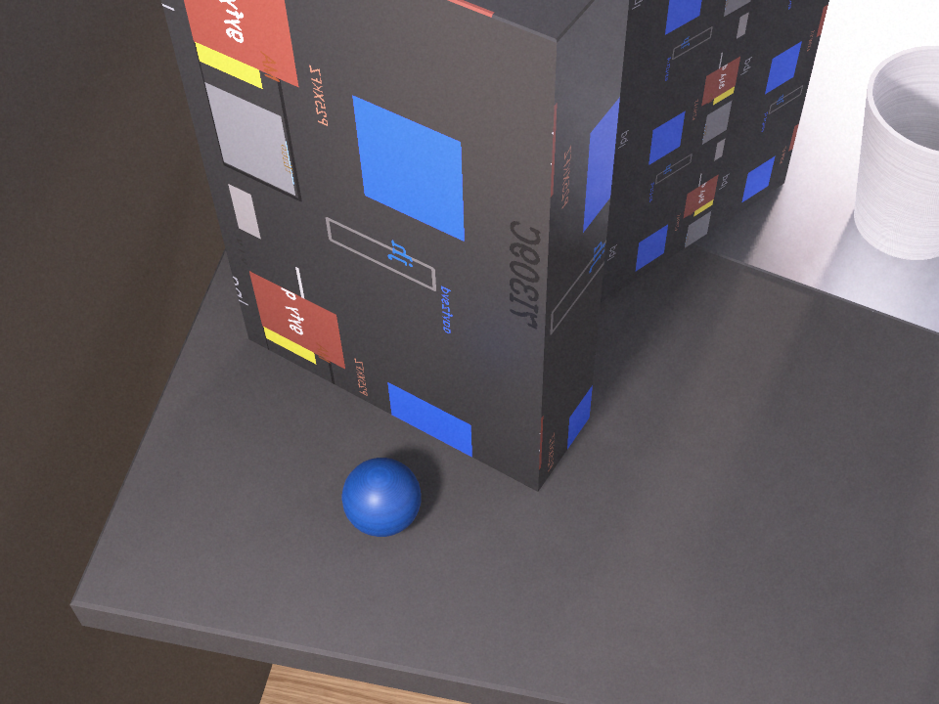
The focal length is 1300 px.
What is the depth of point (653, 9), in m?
0.59
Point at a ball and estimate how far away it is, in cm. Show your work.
Position in the image: (381, 497)
Endpoints: (342, 497), (420, 497)
Size in the image = 420 - 342 = 78 px
Physical size ≈ 3.8 cm
Distance from the camera = focal length · physical size / size in the image = 1300 · 3.8 / 78 = 63.3 cm
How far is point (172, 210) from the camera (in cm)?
98.1
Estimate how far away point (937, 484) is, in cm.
67.6
